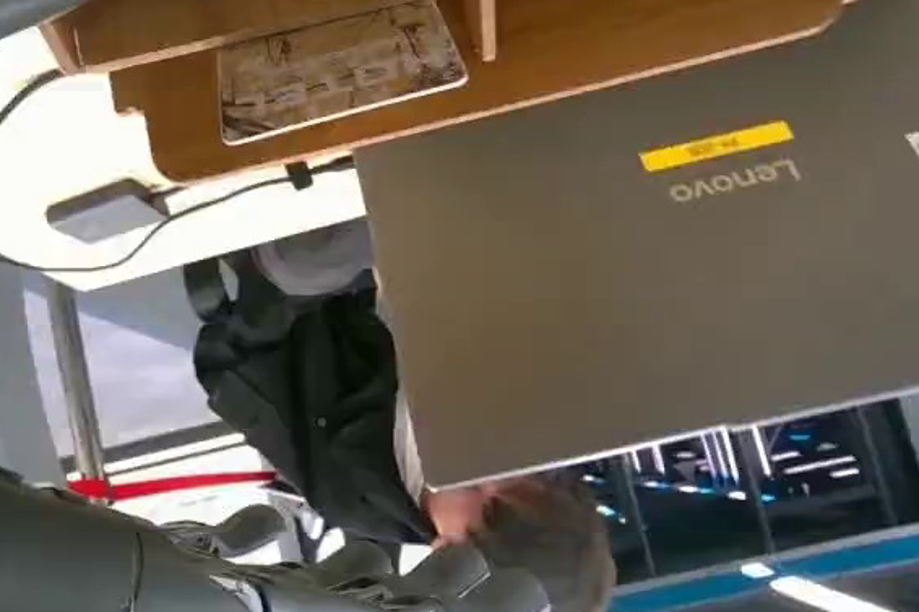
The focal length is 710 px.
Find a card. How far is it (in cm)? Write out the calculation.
Pixel: (333, 65)
Opposite edges: (216, 100), (451, 38)
Apparent span = √((451 - 216)² + (100 - 38)²) = 243 px
True span ≈ 5.5 cm
Depth = focal length · true span / apparent span = 710 · 5.5 / 243 = 16.1 cm
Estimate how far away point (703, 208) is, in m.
0.34
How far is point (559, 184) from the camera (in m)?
0.36
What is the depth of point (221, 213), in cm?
56.3
